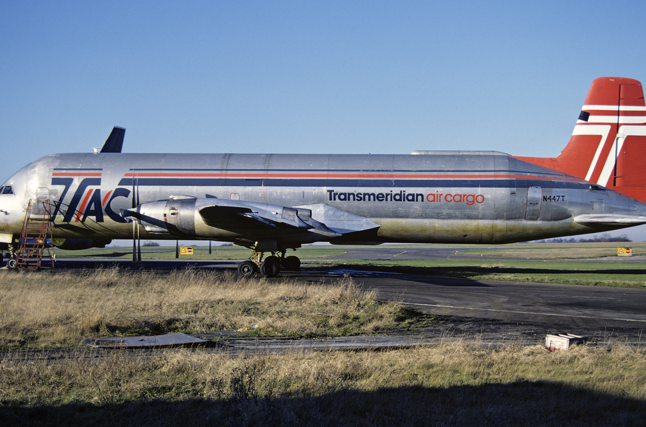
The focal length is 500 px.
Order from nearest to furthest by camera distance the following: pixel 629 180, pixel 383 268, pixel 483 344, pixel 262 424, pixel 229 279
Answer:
pixel 262 424 → pixel 483 344 → pixel 229 279 → pixel 629 180 → pixel 383 268

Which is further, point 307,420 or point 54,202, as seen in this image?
point 54,202

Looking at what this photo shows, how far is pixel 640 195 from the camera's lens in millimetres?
25001

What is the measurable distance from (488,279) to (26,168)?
2403 cm

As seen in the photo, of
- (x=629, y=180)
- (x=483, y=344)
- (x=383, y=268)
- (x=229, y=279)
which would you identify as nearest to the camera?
(x=483, y=344)

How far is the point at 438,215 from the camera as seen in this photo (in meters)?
23.9

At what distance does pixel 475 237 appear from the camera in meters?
24.4

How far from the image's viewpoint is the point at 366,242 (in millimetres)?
24873

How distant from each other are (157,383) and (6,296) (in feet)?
33.8

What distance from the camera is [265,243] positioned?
23823 millimetres

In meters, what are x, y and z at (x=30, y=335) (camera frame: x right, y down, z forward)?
(-6.35, 2.65, 10.64)

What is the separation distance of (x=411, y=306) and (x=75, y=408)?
11.1 metres

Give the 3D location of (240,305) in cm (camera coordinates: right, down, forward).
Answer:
(-244, 273, 1473)

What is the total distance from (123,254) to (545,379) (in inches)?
2295

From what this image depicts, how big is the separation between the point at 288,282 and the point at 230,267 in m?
13.4

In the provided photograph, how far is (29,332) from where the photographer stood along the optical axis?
10.9m

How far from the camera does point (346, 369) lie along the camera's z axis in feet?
26.3

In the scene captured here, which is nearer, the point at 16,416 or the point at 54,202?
the point at 16,416

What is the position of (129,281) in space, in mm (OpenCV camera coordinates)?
(-7654, 2665, 19531)

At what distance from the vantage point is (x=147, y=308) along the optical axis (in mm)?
13633

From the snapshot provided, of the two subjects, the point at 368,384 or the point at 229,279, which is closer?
the point at 368,384

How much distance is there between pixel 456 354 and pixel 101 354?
6464mm

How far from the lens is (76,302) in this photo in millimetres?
14172
